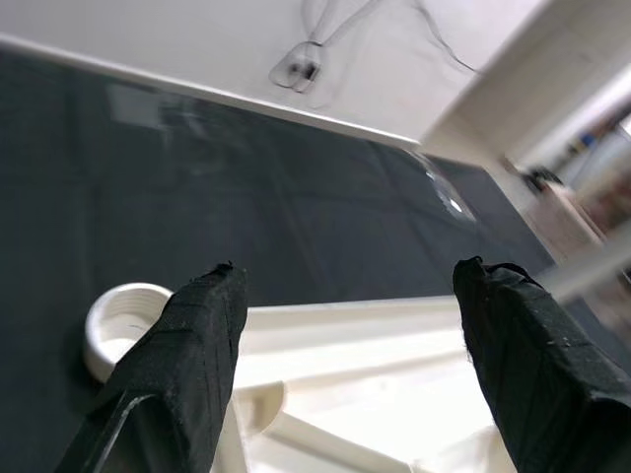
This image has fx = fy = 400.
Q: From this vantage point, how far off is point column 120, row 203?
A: ~30.6 centimeters
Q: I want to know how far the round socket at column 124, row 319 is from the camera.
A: ~25.4 centimeters
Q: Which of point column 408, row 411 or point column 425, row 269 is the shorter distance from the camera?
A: point column 408, row 411
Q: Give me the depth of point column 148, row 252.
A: ~29.5 centimeters
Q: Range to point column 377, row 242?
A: ~45.2 centimeters
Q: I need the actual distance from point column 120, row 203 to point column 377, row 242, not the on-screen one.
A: ~26.4 centimeters
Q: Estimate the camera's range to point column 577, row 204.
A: ~101.9 centimeters
